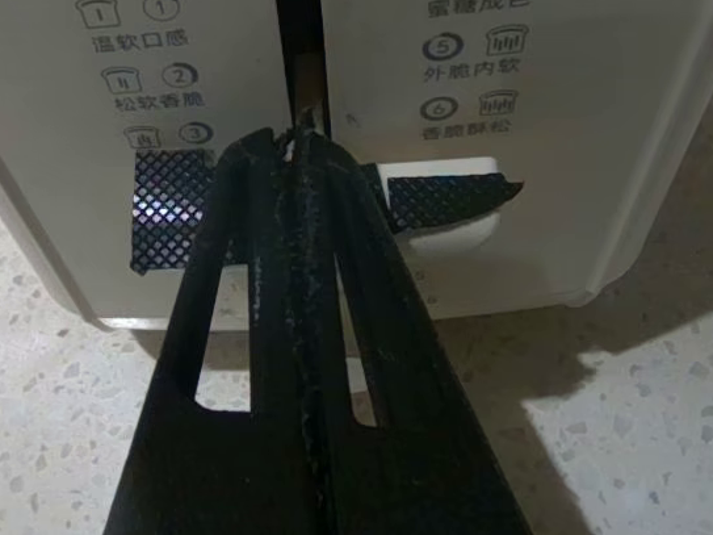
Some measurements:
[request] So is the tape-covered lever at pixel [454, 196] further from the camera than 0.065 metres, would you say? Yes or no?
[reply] yes
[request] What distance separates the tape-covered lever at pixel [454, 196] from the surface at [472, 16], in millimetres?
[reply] roughly 34 millimetres
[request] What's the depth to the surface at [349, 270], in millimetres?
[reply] Estimated at 101 millimetres.
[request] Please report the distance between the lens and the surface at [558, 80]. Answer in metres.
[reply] I'd say 0.124 metres.
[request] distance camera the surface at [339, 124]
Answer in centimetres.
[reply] Estimated at 12.4 centimetres.
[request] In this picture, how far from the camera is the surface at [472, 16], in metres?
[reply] Approximately 0.110 metres.
